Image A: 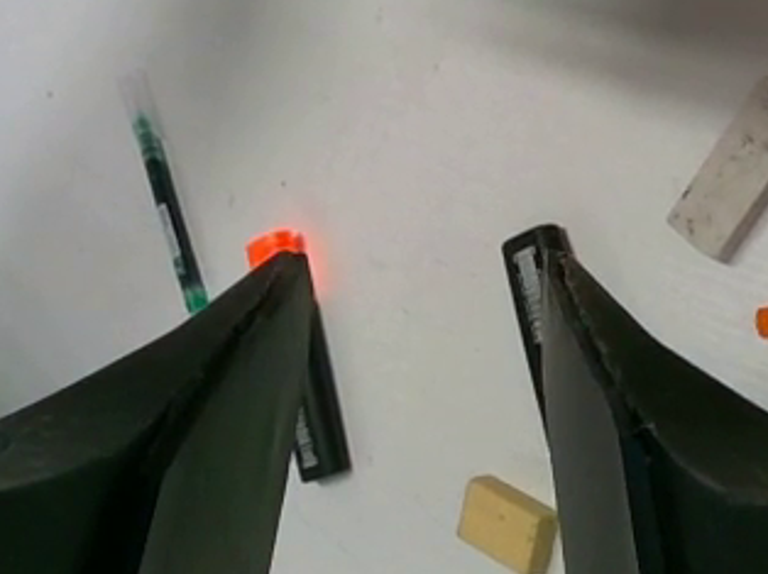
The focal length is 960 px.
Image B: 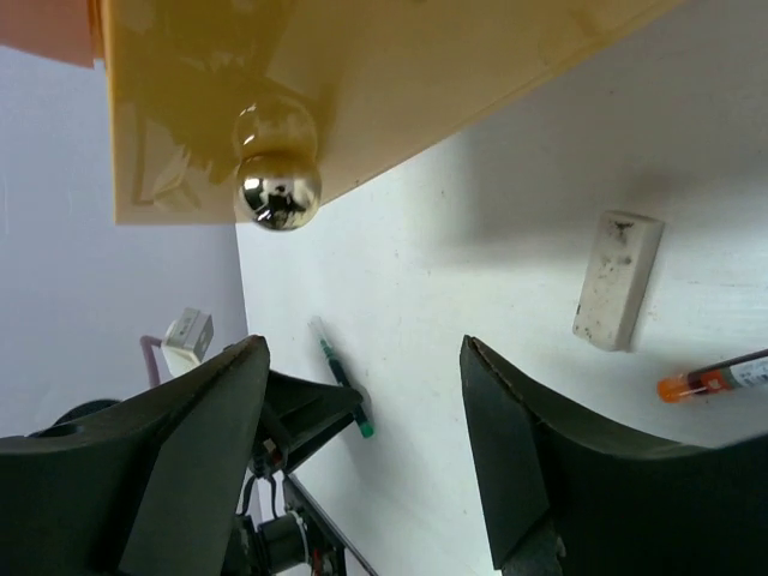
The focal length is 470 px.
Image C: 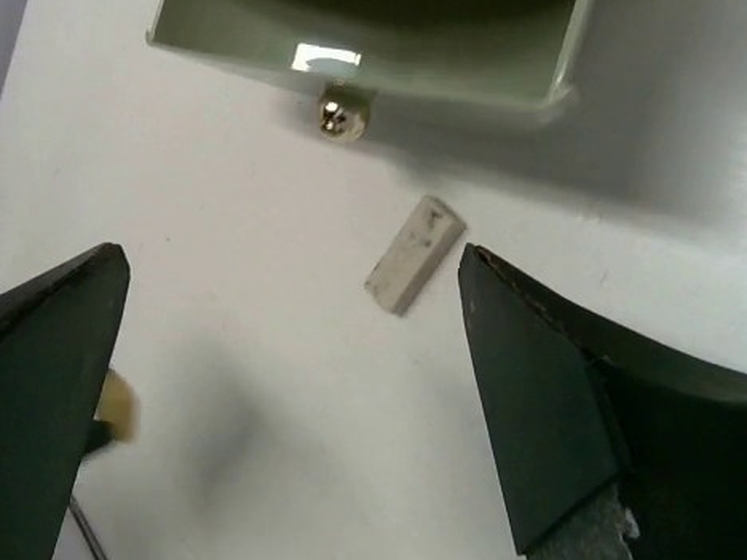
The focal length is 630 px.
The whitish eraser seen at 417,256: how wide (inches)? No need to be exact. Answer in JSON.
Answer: {"result_in": 1}
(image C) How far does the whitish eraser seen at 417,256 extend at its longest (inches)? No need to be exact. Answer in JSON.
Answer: {"result_in": 2}
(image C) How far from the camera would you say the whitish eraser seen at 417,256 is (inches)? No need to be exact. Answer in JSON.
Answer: {"result_in": 11}
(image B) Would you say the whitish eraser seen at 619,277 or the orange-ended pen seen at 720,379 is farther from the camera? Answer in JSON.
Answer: {"result": "whitish eraser"}
